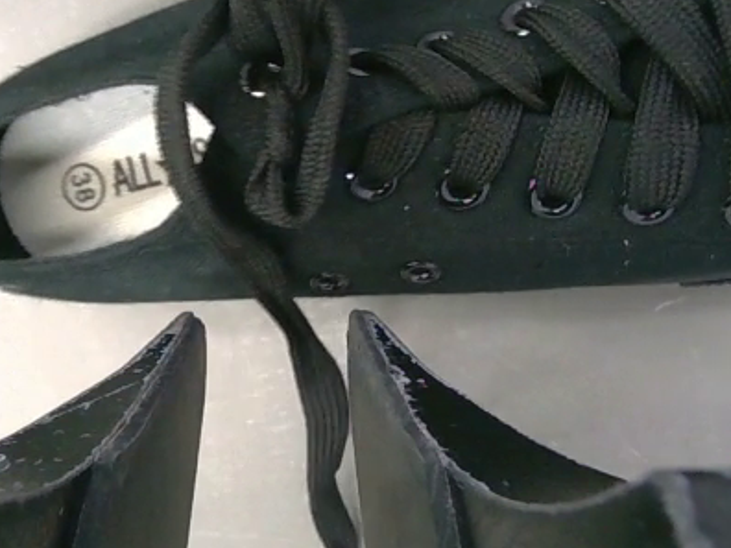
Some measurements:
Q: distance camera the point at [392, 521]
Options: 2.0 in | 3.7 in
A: 3.7 in
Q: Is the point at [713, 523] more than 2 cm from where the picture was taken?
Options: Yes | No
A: Yes
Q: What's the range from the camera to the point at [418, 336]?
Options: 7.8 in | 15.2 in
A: 7.8 in
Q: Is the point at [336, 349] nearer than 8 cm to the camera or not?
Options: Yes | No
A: No
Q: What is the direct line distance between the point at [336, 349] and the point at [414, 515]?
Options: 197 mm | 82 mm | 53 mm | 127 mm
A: 127 mm
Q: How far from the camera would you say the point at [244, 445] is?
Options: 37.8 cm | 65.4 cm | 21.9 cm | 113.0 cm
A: 21.9 cm
